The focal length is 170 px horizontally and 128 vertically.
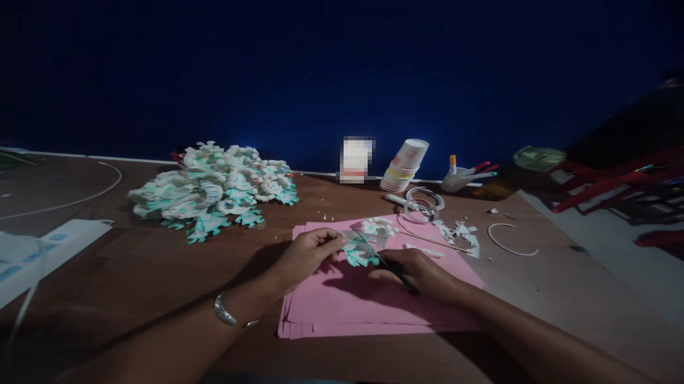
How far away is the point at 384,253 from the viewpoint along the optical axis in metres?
0.26

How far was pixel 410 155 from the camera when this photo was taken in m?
0.38

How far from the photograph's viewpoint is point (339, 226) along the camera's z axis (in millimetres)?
371

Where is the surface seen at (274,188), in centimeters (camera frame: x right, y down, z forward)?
(-14.9, -1.6, 41.6)

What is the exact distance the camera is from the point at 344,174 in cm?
49.3

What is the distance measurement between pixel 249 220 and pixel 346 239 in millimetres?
224

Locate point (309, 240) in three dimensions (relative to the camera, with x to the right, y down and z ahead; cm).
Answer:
(-3.9, 9.2, 25.4)

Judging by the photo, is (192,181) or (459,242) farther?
(459,242)

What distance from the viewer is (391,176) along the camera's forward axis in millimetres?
451

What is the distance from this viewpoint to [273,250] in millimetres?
319

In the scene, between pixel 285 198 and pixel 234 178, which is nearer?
pixel 234 178

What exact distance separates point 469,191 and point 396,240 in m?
0.34

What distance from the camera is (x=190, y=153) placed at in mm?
331

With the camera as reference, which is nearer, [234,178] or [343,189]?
[234,178]

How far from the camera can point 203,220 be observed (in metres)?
0.34

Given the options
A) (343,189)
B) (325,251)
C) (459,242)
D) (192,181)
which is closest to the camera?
(325,251)

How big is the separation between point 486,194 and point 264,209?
607mm

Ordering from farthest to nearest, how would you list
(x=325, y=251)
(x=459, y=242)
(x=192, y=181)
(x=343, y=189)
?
(x=343, y=189) → (x=459, y=242) → (x=192, y=181) → (x=325, y=251)

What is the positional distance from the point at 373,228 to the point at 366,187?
0.17m

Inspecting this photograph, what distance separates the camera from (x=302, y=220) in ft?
1.25

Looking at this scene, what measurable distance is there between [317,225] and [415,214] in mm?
236

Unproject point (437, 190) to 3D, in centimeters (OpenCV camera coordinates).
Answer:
(30.8, -1.4, 52.0)

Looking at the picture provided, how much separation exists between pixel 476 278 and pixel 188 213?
560 mm
